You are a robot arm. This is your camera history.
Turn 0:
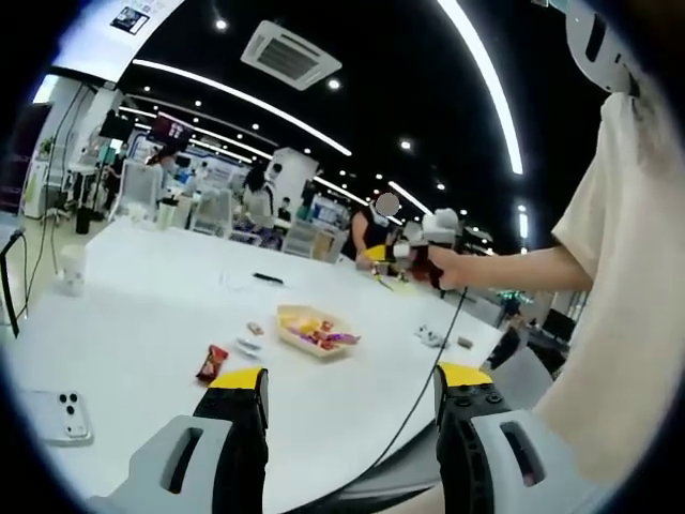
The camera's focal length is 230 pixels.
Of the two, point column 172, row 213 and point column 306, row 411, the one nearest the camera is point column 306, row 411.
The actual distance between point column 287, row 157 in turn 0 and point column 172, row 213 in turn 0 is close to 4.91 metres.
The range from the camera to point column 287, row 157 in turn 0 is 5.00 metres.
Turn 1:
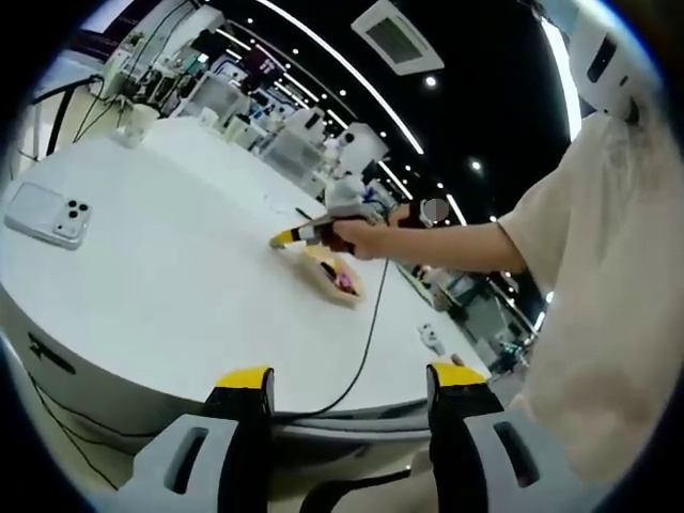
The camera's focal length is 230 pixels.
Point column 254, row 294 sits 0.31 metres from the camera.
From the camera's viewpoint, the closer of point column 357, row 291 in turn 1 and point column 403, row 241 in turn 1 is point column 403, row 241 in turn 1.
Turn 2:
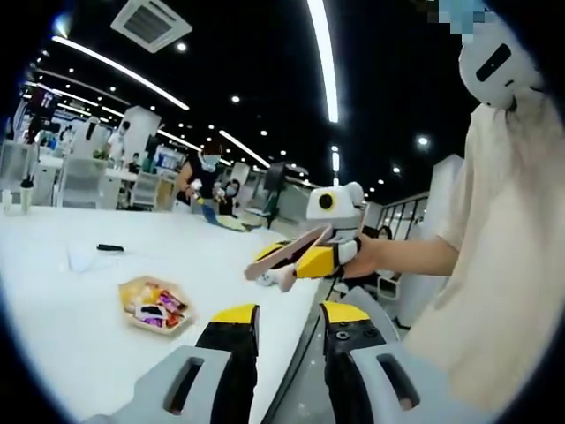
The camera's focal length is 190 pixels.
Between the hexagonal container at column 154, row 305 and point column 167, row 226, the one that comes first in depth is the hexagonal container at column 154, row 305.
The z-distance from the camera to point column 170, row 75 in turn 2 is 2.46 metres.
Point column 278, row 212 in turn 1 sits 0.66 metres from the camera.
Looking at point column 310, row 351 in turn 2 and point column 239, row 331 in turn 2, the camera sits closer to point column 239, row 331 in turn 2.
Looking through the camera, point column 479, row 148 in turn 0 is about 2.65 metres away.
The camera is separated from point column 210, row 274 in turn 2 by 0.66 metres.
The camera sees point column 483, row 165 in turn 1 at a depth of 3.12 metres.
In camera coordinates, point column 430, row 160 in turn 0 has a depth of 3.72 metres.
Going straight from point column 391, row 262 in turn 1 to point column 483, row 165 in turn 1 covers 2.97 metres.
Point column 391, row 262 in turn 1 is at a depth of 1.70 metres.
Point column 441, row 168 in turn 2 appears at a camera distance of 2.07 metres.
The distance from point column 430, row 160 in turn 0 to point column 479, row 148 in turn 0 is 1.16 metres.
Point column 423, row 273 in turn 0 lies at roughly 0.45 metres from the camera.
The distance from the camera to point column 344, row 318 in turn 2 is 0.09 metres.
